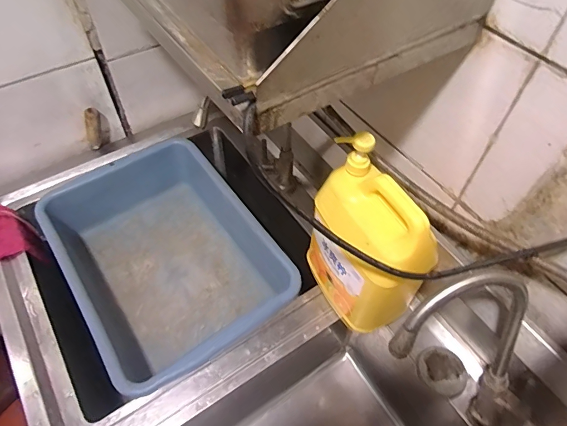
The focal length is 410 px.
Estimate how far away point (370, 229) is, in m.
0.584
